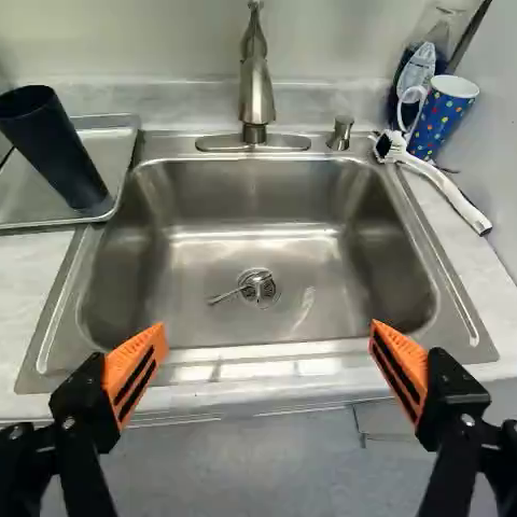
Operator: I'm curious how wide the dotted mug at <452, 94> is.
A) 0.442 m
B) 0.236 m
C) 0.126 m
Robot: C
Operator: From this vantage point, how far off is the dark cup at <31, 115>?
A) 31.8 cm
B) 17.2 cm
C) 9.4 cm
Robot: A
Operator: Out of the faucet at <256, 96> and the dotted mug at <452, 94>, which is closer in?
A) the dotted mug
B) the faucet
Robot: B
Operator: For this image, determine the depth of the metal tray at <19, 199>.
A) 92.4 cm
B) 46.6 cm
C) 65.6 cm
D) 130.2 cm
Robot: B
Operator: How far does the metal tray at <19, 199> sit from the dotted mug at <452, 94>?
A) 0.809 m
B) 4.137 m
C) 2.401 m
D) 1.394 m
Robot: A
